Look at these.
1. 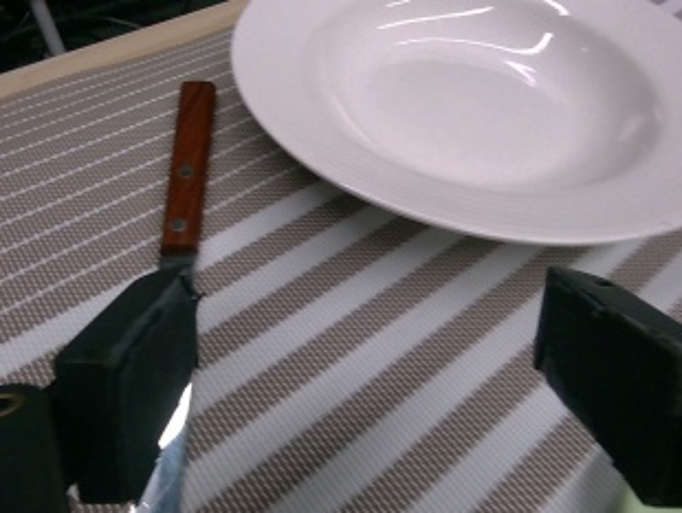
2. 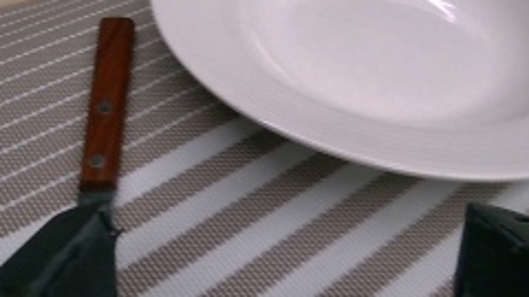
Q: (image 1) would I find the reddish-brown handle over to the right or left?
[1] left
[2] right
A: [1]
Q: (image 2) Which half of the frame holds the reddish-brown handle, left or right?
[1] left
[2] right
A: [1]
